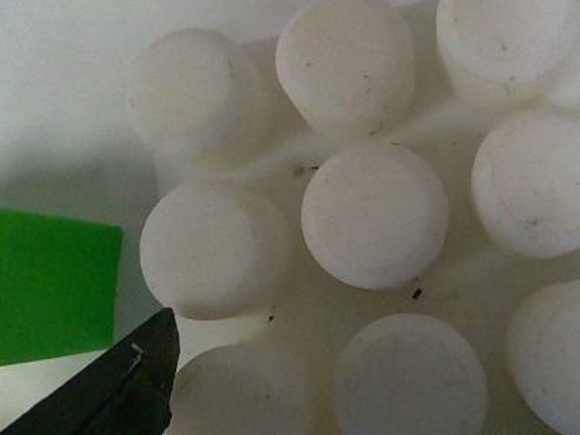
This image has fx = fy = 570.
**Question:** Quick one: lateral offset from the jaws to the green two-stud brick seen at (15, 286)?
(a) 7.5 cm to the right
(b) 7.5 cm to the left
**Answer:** (b)

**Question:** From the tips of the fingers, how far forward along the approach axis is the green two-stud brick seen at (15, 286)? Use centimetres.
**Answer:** 1.1 cm

